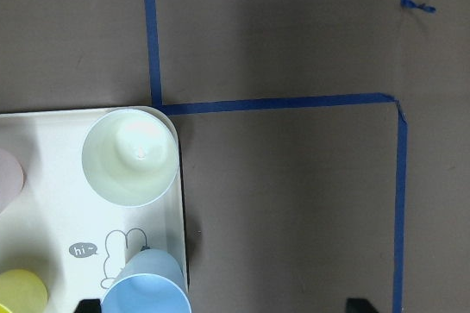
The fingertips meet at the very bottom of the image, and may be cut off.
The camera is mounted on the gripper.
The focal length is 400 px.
What's the remaining forward stroke to the tray @ <60, 232>?
(1) 83.7 cm
(2) 44.7 cm
(3) 156.6 cm
(4) 23.9 cm
4
Tell me the sideways offset of the tray @ <60, 232> relative to the end effector.
(1) 15.1 cm left
(2) 15.1 cm right
1
